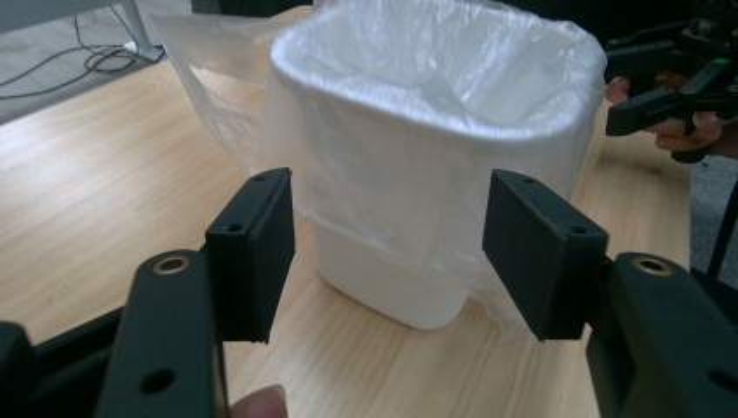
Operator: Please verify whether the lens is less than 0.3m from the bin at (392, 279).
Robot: yes
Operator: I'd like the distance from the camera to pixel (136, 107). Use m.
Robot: 0.41
